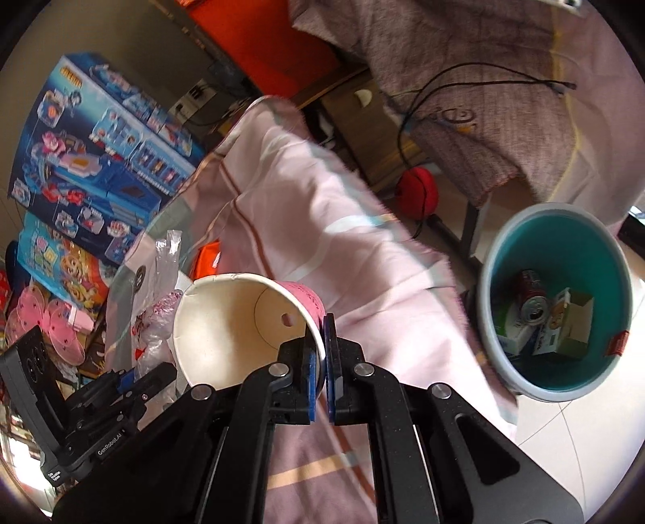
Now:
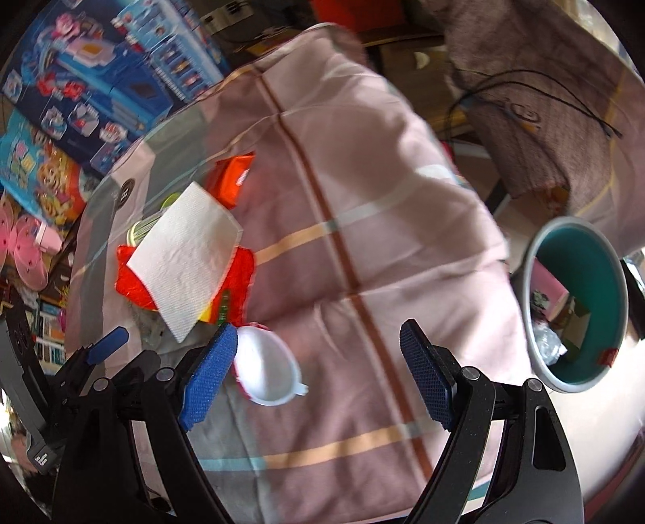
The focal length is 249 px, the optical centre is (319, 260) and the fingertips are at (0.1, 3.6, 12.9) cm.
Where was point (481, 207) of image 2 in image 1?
[389, 246]
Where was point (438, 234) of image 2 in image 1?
[350, 283]
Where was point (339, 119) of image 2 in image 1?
[271, 197]
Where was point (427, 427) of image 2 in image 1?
[363, 457]
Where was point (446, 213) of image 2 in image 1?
[355, 262]
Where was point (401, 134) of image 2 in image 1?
[312, 198]
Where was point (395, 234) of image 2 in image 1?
[320, 291]
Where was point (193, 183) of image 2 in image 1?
[180, 270]
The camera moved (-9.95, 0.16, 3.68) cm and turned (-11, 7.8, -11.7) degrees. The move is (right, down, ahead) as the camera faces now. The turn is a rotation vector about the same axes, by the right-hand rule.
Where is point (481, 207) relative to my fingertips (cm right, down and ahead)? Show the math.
Same point in image 1: (389, 246)
Lens distortion: too large to triangulate
Depth ≈ 17.0 cm
Right of the camera ≈ 13.4 cm
Down from the camera ≈ -4.3 cm
Offset = (right, down, depth) - fingertips = (13.4, -4.3, 17.0) - (0.1, 3.6, 12.9) = (13.3, -7.9, 4.1) cm
Is that point where the fingertips would close? no
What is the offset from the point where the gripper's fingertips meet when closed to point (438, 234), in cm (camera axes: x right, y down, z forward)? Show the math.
Same point in image 1: (350, 283)
Lens distortion: too large to triangulate
Depth ≈ 18.6 cm
Right of the camera ≈ 9.8 cm
Down from the camera ≈ -2.1 cm
Offset = (right, down, depth) - fingertips = (9.8, -2.1, 18.6) - (0.1, 3.6, 12.9) = (9.7, -5.7, 5.7) cm
Is that point where the fingertips would close? no
